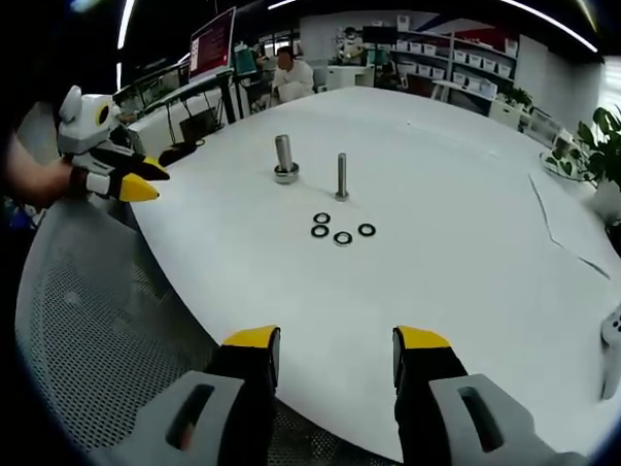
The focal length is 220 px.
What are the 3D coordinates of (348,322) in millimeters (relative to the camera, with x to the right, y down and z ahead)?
(29, 70, 160)

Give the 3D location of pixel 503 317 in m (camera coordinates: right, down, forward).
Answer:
(0.178, 0.080, 0.131)

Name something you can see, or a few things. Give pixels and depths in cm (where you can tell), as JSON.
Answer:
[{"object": "white controller", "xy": [617, 342]}, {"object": "person", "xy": [289, 78], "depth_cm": 189.6}, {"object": "thick stud", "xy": [283, 160], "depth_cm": 28.5}, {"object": "mesh chair", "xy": [96, 327]}]

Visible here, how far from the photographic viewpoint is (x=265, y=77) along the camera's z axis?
6.565 feet

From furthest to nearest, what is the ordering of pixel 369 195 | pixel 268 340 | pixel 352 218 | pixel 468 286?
pixel 369 195, pixel 352 218, pixel 468 286, pixel 268 340

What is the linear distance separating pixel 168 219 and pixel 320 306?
269 millimetres

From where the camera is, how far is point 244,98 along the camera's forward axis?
190.5cm

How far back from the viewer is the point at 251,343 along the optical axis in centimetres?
8.7

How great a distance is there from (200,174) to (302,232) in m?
0.270

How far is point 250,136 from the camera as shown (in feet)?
1.569

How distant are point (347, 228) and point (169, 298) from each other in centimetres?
21.0

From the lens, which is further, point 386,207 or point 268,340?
point 386,207

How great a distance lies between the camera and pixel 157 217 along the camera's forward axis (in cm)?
29.4

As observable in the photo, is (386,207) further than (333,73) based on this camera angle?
No

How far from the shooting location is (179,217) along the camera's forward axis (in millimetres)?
284

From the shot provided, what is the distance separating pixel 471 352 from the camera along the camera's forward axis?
0.120m

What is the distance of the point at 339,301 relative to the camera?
0.569ft
